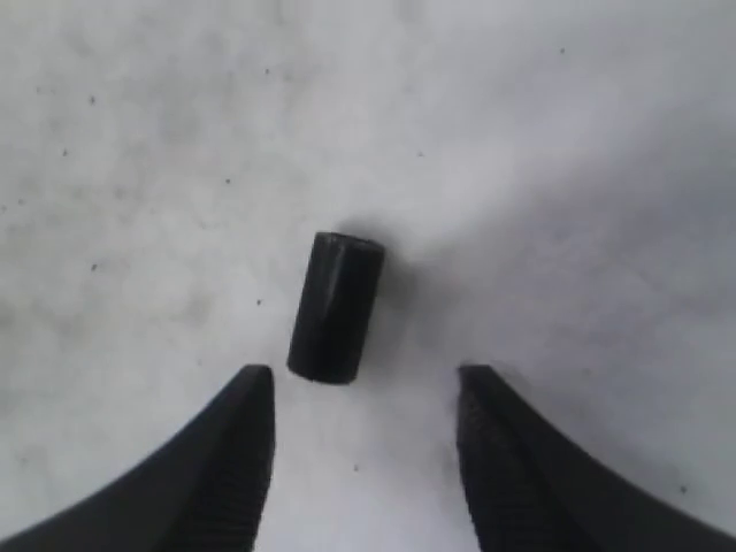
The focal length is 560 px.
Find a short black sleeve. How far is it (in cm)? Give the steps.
Position in the image: (335, 307)
Edge pixels: (319, 381), (352, 236)
Size in pixels = sqrt((352 - 319)^2 + (381 - 236)^2) = 149 px
Actual size: about 3.4 cm
Distance = focal length * actual size / size in pixels = 560 * 3.4 / 149 = 12.8 cm
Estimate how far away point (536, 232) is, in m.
0.131
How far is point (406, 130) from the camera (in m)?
0.138
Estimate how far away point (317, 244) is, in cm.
13.2
